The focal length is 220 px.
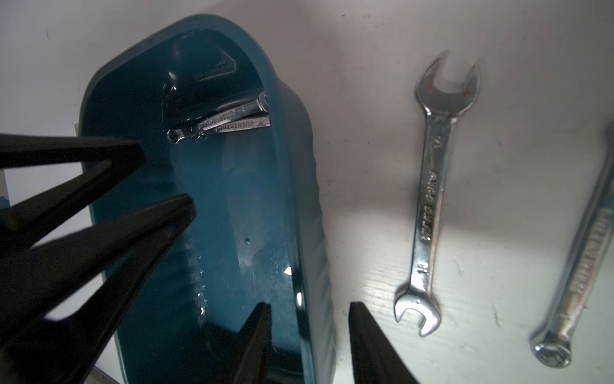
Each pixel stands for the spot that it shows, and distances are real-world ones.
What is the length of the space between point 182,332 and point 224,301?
0.151 ft

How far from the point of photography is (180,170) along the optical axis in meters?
0.190

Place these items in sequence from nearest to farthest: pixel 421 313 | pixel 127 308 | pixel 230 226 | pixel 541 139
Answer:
pixel 127 308
pixel 541 139
pixel 421 313
pixel 230 226

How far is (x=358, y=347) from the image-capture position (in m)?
0.079

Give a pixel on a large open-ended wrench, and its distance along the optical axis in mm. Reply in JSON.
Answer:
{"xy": [432, 199], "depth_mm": 122}

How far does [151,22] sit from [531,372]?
14.23 inches

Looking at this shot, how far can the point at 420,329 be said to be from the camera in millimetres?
134

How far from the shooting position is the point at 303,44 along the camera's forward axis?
141 millimetres

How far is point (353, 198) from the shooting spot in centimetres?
14.2

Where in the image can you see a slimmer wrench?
(584, 259)

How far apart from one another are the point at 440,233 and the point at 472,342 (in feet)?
0.204

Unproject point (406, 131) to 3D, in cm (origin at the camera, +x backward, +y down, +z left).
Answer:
(-12.5, -3.3, -5.8)

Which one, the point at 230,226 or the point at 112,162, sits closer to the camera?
the point at 112,162

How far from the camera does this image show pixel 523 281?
0.112 metres

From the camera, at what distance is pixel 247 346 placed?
6.8 cm

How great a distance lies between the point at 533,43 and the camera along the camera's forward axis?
100 mm

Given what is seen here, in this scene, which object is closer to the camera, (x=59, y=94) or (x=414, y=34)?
(x=414, y=34)

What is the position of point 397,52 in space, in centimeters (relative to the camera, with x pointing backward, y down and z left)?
(-12.2, -7.3, -5.2)

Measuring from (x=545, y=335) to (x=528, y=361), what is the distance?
0.017m
